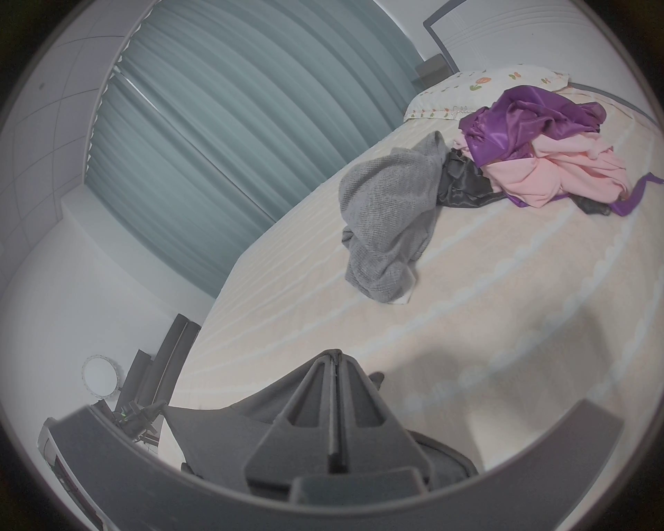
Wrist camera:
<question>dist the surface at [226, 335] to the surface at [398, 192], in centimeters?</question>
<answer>63.1</answer>
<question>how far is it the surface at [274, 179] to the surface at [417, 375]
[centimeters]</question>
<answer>147.7</answer>
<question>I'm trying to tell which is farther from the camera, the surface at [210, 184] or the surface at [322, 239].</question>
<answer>surface at [210, 184]</answer>
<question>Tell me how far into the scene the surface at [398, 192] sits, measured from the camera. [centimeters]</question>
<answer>22.5</answer>
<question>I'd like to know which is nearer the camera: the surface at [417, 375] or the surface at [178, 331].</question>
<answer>surface at [417, 375]</answer>
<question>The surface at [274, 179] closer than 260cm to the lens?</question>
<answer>yes</answer>
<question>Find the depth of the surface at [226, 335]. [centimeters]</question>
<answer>52.3</answer>
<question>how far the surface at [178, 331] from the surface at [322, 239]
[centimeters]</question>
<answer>234.4</answer>
